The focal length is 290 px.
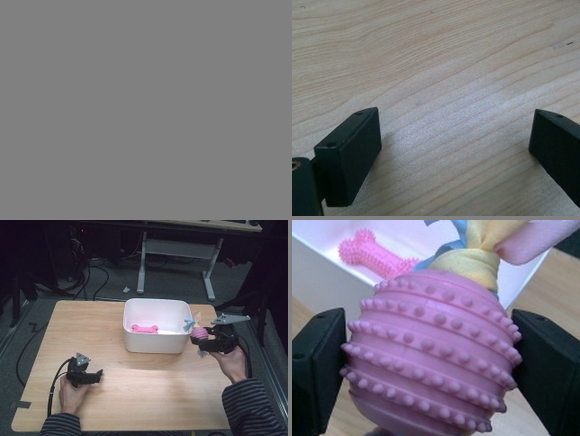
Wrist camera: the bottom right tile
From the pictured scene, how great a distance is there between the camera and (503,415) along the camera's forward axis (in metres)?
0.302

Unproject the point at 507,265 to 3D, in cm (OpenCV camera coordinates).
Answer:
(7.8, -6.9, 32.2)

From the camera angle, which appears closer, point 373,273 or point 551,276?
point 373,273

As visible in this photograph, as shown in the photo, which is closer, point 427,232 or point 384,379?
point 384,379

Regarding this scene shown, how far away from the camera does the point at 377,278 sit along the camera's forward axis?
1.189 ft

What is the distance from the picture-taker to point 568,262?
43.9 cm

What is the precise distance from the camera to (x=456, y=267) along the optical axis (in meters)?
0.091

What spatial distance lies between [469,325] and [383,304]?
0.025 metres

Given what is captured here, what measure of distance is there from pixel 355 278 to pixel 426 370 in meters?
0.132

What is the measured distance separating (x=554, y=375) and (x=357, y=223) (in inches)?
14.77

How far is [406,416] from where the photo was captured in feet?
0.244

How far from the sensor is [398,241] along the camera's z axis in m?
0.400

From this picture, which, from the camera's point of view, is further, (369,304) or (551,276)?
(551,276)

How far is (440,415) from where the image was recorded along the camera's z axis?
73 mm

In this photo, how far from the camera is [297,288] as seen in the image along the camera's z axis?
288 millimetres

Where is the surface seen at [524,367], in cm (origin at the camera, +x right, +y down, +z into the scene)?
(2.8, 1.2, 9.4)

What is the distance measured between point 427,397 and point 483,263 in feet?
0.153

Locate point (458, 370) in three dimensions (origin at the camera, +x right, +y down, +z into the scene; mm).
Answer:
(6, 11, 76)

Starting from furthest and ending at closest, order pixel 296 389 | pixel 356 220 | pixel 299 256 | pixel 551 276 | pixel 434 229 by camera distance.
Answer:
pixel 551 276 > pixel 356 220 > pixel 434 229 > pixel 299 256 > pixel 296 389

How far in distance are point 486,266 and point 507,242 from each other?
1.1cm

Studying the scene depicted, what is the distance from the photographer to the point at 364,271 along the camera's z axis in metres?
0.367

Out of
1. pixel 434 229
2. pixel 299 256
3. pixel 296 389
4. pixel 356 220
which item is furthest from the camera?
pixel 356 220
